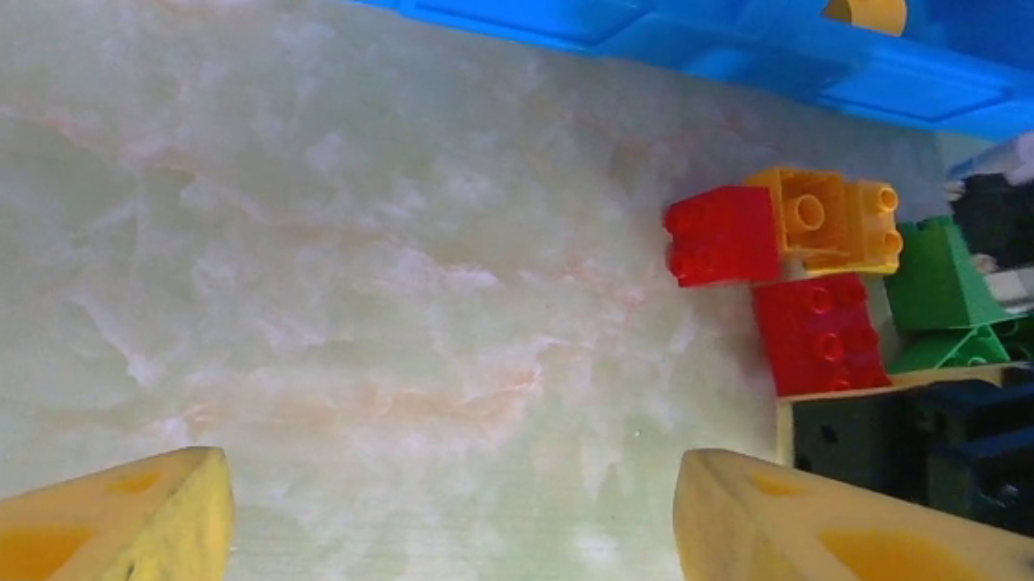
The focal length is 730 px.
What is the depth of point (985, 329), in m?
0.276
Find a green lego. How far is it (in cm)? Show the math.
Pixel: (937, 292)
Edge pixels: (933, 217), (955, 328)
Size in the image = √((955 - 933)² + (328 - 217)²) = 113 px
Physical size ≈ 4.2 cm
Distance = focal length × physical size / size in the image = 730 × 4.2 / 113 = 27.1 cm
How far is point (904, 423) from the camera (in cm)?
19.5
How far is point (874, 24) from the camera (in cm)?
29.7
